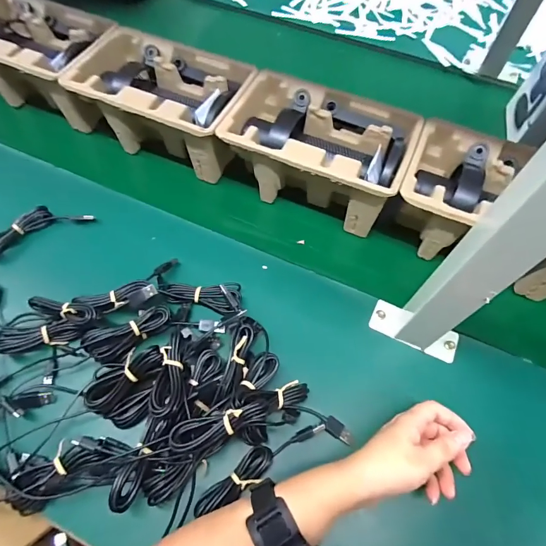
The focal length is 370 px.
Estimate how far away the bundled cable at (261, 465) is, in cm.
36.4
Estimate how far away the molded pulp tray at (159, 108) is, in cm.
53.5
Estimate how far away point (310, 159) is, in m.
0.446
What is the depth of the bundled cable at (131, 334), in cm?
40.5
